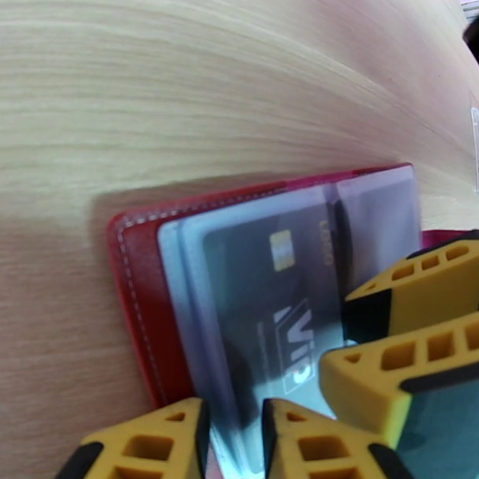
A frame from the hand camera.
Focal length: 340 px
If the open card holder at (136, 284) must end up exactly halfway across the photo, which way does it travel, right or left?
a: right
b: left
a
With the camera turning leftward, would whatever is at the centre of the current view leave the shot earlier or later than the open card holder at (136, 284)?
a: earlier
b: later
a
